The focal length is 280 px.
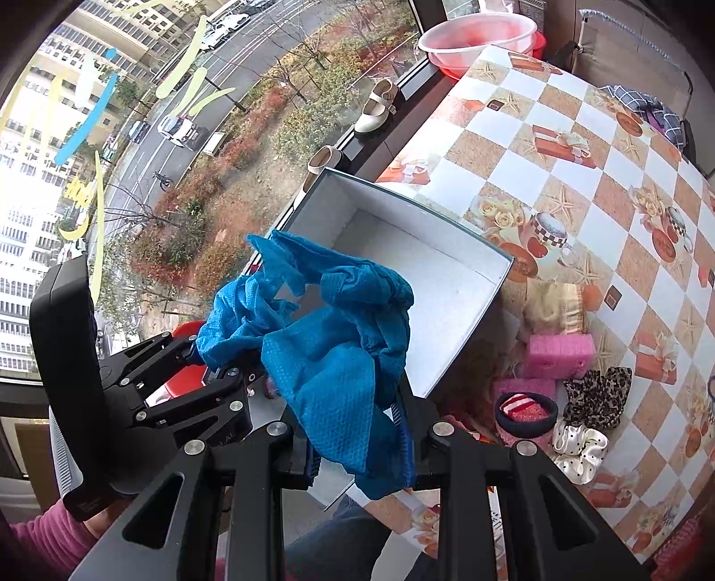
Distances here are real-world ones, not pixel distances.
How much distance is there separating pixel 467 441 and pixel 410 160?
1.151ft

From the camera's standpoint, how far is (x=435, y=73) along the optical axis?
0.734 m

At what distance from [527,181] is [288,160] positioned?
141.6 centimetres

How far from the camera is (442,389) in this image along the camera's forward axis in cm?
28.1

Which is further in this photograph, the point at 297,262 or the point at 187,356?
the point at 187,356

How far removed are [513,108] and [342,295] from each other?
1.336 ft

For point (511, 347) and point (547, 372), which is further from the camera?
point (511, 347)

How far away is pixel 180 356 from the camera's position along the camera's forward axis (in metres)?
0.161

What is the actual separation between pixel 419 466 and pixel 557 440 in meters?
0.223

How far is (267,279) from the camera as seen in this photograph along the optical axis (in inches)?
6.31

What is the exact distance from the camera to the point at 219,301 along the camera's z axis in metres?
0.162

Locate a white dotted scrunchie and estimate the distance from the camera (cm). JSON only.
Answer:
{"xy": [576, 442], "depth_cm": 17.2}

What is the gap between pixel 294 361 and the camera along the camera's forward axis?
9.0cm

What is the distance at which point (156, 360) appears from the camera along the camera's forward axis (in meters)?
0.145

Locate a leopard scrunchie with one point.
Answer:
(599, 393)

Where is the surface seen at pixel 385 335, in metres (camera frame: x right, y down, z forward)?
(0.009, 0.011, 0.099)

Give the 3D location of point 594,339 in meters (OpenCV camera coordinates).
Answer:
(0.259, 0.038, 0.223)

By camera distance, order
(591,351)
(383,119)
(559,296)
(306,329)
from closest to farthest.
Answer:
(306,329) → (591,351) → (559,296) → (383,119)

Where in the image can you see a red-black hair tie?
(527, 411)

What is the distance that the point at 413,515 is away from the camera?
261 millimetres

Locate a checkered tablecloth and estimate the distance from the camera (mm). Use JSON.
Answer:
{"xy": [581, 187], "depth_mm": 240}
